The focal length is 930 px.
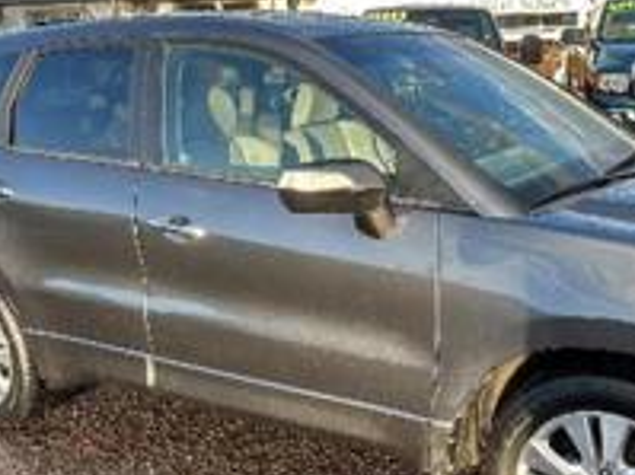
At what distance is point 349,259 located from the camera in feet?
9.75

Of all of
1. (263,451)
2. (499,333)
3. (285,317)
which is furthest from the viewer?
(263,451)

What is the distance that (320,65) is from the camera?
10.5ft

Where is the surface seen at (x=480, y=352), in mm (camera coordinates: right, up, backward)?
(496, -347, -2747)

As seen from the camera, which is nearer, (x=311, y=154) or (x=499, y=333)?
(x=499, y=333)

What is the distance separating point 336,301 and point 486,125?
837 mm

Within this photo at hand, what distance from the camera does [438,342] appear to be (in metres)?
2.83

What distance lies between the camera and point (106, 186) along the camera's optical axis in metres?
3.66

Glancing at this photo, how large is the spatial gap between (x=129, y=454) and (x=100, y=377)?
377 millimetres

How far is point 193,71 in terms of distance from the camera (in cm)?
354

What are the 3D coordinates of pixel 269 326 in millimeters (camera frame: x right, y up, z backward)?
(-148, -309, -3231)

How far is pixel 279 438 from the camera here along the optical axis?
405cm

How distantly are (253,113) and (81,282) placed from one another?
3.37ft

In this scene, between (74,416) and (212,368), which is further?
(74,416)

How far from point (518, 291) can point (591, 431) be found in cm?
48

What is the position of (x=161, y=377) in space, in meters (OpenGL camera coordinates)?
(-0.58, -0.54, -3.67)

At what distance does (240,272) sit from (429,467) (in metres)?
0.92

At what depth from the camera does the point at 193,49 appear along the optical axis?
3.55m

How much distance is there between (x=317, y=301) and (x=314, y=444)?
3.61 feet

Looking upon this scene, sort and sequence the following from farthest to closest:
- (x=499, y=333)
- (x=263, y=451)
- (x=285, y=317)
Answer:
1. (x=263, y=451)
2. (x=285, y=317)
3. (x=499, y=333)

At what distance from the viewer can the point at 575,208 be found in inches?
110

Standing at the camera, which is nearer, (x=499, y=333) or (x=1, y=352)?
(x=499, y=333)

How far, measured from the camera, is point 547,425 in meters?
2.71
